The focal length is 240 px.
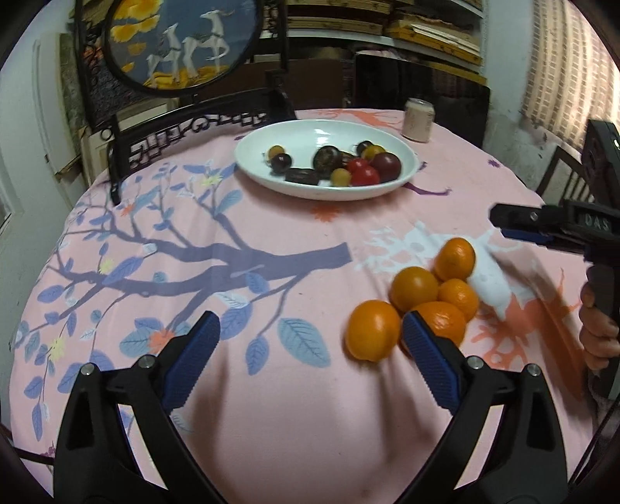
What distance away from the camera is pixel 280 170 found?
29.0cm

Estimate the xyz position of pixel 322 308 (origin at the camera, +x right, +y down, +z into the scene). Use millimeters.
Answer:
(10, 47, 175)

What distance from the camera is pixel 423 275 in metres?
0.157

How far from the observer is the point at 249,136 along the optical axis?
0.338 m

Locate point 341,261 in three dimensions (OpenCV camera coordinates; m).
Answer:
(0.027, 0.014, 0.206)

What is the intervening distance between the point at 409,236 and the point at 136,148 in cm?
46.2

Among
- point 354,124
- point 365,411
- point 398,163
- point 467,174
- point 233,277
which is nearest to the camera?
point 365,411

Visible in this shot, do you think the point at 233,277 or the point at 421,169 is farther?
the point at 421,169

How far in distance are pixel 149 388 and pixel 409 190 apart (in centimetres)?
32.6

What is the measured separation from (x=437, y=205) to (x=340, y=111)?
0.450m

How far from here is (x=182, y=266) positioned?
0.199 metres

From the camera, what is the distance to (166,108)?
33.23 inches

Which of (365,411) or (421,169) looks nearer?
(365,411)

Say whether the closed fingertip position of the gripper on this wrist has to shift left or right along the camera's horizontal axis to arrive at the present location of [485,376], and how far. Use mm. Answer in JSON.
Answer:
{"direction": "right", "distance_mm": 61}

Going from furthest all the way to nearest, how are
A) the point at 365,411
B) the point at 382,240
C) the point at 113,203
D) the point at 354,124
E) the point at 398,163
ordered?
the point at 354,124 > the point at 113,203 > the point at 398,163 > the point at 382,240 > the point at 365,411

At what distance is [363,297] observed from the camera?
0.180 meters

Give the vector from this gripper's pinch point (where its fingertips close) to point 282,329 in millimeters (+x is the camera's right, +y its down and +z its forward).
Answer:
(-19, 25, 31)

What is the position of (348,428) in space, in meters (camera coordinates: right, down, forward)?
(0.023, 0.110, 0.112)

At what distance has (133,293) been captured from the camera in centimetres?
17.5

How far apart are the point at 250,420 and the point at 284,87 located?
1225mm

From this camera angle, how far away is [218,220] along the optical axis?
0.243 m

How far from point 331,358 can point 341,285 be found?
0.062 metres

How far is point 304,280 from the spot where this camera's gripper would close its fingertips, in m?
0.062

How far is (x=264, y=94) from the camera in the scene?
418mm

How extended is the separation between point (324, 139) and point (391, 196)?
7.28 inches

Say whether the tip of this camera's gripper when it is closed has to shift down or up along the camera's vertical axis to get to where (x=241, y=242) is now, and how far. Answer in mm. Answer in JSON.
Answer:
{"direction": "up", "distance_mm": 38}

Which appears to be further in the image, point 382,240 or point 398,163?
point 398,163
